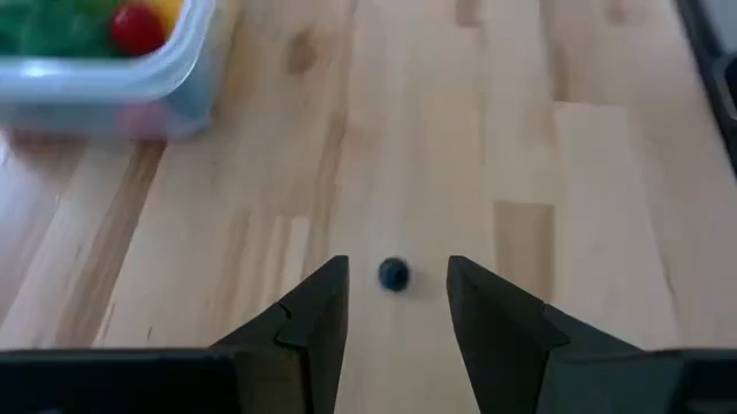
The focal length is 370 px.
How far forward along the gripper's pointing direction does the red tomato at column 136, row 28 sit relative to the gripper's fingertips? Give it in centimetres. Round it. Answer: 11 centimetres
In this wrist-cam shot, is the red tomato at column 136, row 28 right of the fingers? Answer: no
